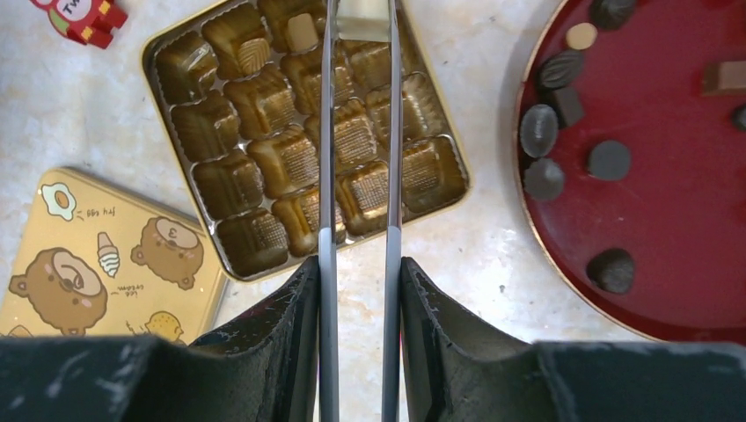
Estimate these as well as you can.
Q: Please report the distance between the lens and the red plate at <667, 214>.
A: roughly 0.279 meters
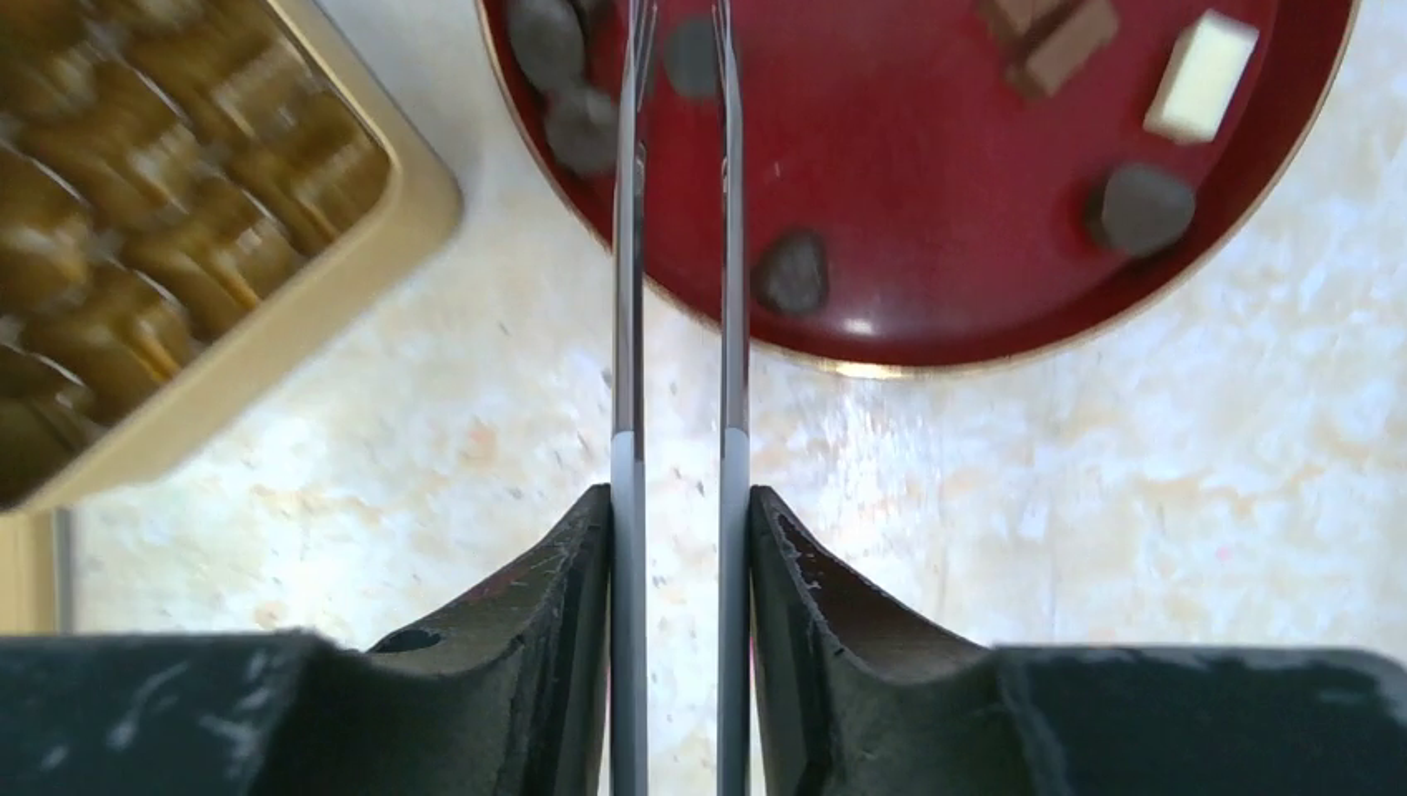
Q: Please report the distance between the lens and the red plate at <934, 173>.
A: roughly 0.269 meters
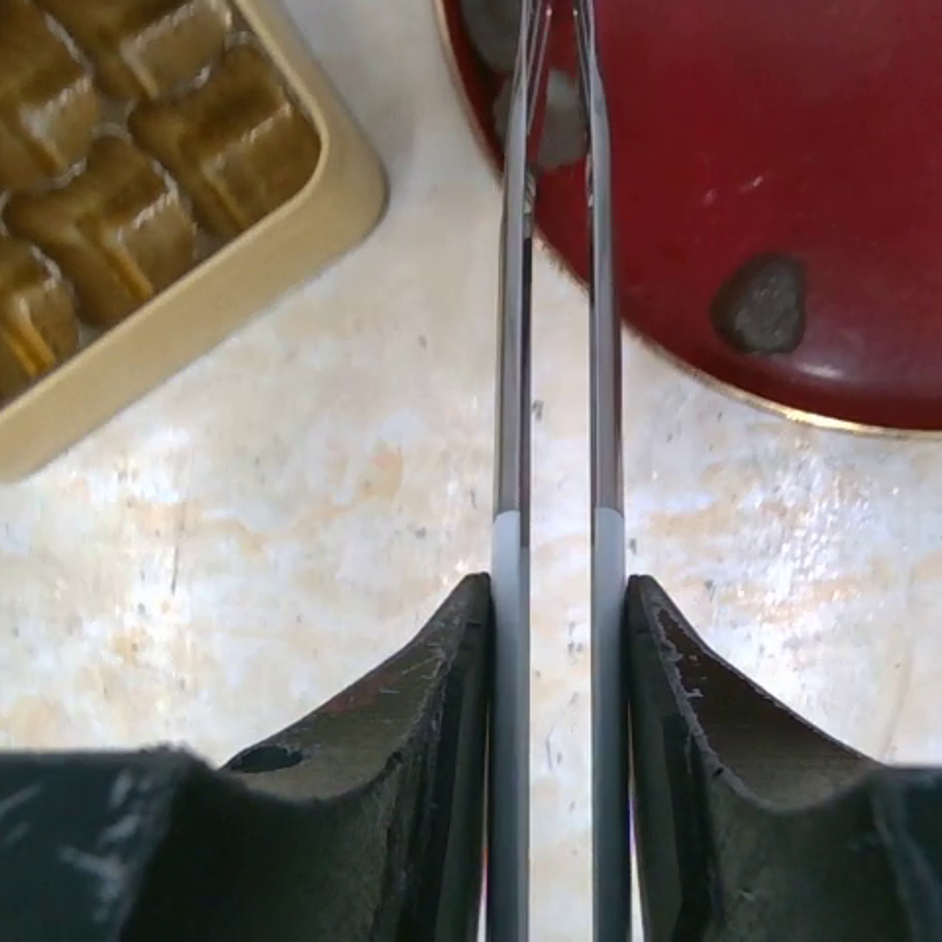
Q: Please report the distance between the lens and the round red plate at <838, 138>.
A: roughly 0.268 meters
